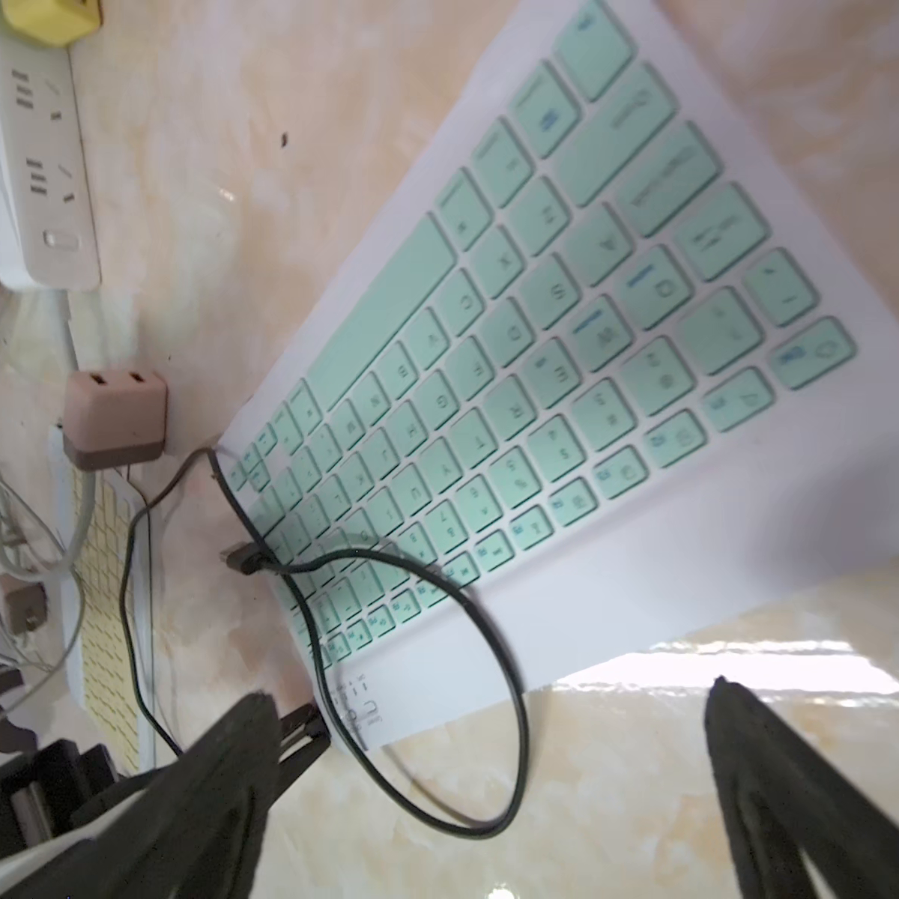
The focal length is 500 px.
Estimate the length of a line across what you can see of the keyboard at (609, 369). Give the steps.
Real size ≈ 16.1 cm
Endpoints: (387, 540), (814, 213)
Size in the image = √((814 − 387)² + (540 − 213)²) = 538 px
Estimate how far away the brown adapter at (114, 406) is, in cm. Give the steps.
Real size ≈ 4.9 cm
Endpoints: (114, 370), (114, 467)
Size in the image = 467 − 370 = 97 px
Distance = focal length × real size ÷ size in the image = 500 × 4.9 ÷ 97 = 25.3 cm
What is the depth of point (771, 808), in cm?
7.7
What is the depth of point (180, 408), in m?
0.280
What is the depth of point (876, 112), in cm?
10.0
